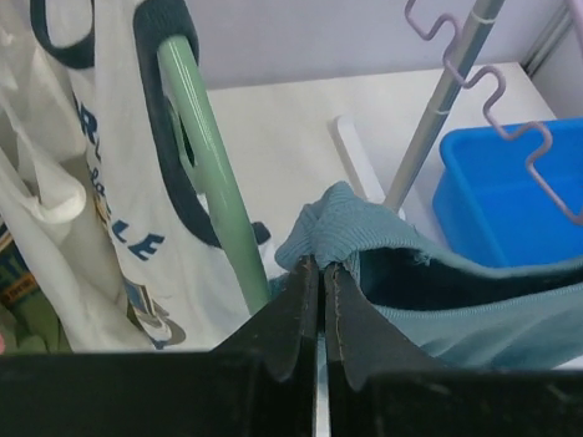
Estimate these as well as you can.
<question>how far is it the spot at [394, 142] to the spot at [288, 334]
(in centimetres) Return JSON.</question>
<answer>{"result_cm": 72.3}</answer>
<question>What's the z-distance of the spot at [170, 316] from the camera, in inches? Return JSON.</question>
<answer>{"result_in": 16.4}</answer>
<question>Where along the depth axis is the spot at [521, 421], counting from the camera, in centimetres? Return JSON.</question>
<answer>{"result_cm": 3.1}</answer>
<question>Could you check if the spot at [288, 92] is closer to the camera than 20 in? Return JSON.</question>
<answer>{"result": false}</answer>
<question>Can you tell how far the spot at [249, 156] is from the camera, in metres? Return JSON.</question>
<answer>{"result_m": 0.723}</answer>
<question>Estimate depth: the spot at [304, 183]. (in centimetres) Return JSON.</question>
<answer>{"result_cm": 71.2}</answer>
